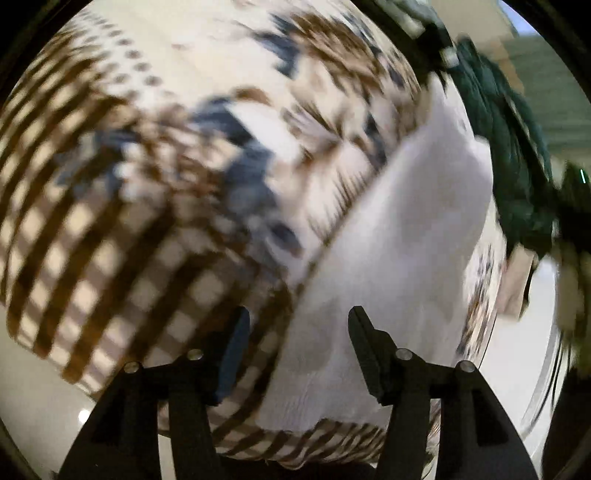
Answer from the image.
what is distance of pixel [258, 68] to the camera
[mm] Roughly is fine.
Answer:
133 millimeters.
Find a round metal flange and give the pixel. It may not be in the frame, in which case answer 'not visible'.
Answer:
not visible
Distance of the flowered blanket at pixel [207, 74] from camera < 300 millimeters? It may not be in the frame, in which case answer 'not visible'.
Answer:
Yes.
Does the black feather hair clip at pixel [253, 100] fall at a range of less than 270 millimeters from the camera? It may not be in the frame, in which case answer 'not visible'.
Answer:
not visible
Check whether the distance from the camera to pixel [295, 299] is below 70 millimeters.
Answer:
No.
